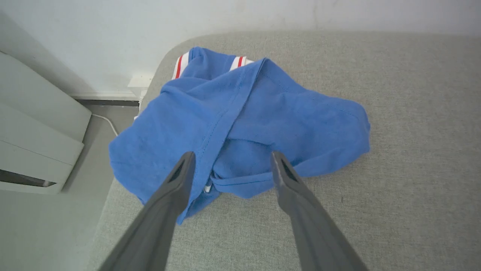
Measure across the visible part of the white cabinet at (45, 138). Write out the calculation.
Physical size ≈ 39.6 cm
Endpoints: (45, 79), (45, 194)
Size in the image = 194 - 79 = 115 px
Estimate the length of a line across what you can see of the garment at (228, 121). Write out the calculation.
Physical size ≈ 22.4 cm
Endpoints: (110, 162), (315, 91)
Size in the image = √((315 - 110)² + (162 - 91)²) = 217 px
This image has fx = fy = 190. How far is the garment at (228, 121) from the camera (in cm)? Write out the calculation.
Distance from the camera = focal length · physical size / size in the image = 190 · 22.4 / 217 = 19.6 cm
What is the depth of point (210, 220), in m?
0.177
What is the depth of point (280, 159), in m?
0.094
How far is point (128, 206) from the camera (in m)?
0.204
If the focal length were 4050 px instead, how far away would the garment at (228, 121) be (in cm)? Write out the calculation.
Distance from the camera = focal length · physical size / size in the image = 4050 · 22.4 / 217 = 418.1 cm
